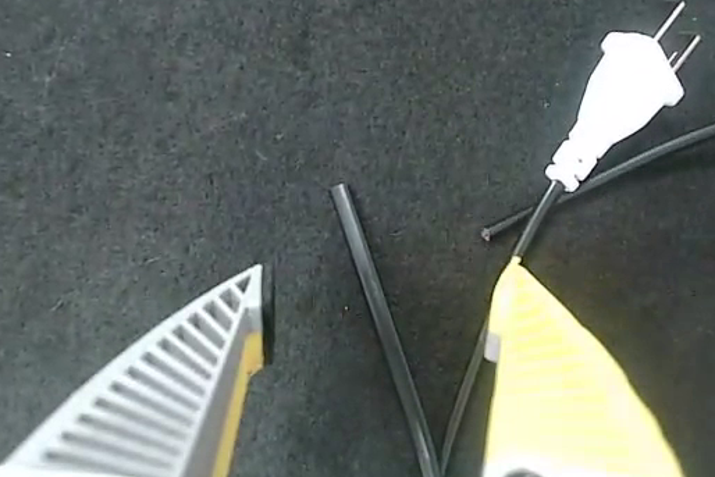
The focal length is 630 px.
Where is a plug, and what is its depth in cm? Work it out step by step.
Location: (625, 91)
Edges: (587, 80), (658, 112)
Size in pixels = sqrt((658 - 587)^2 + (112 - 80)^2) = 78 px
Real size: about 2.0 cm
Distance from the camera = focal length * real size / size in pixels = 630 * 2.0 / 78 = 16.2 cm
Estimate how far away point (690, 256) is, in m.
0.164
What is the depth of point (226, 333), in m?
0.107
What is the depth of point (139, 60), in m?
0.172
